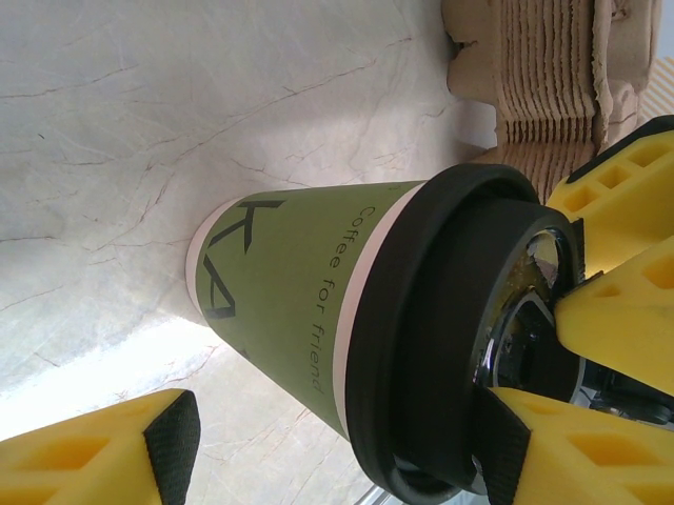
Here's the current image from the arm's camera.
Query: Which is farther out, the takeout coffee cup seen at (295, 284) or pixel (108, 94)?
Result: pixel (108, 94)
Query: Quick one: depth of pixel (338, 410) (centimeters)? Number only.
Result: 9.0
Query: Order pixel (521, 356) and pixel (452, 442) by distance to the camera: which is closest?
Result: pixel (452, 442)
